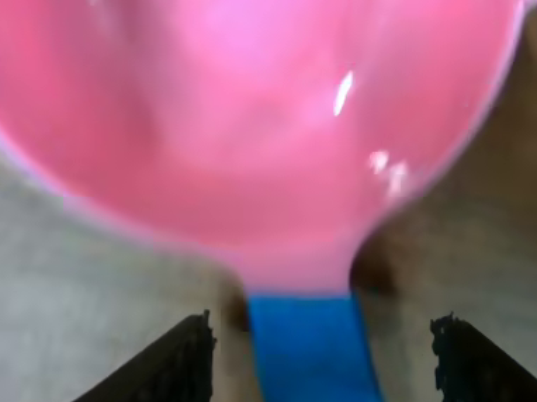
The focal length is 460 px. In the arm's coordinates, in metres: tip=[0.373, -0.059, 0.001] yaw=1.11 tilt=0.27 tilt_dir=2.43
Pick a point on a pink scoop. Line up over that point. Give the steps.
Pink scoop: pixel (231, 76)
Spot straight below the gripper: (326, 311)
Offset right in the picture ~ -0.020 m
Offset up in the picture ~ 0.054 m
Picture right, in the arm's axes = (cos(yaw), sin(yaw)) = (cos(1.11), sin(1.11)) = (0.445, 0.896)
Picture up, in the arm's axes = (-sin(yaw), cos(yaw)) = (-0.896, 0.445)
Move = offset right * picture right + offset up * picture up = -0.020 * (0.445, 0.896) + 0.054 * (-0.896, 0.445) = (-0.057, 0.006) m
Target = tip + move = (0.373, -0.059) + (-0.057, 0.006) = (0.316, -0.053) m
Distance to move = sqrt((-0.057)**2 + 0.006**2) = 0.057 m
Lined up before moving (within 0.02 m)? 0.057 >= 0.02, so no
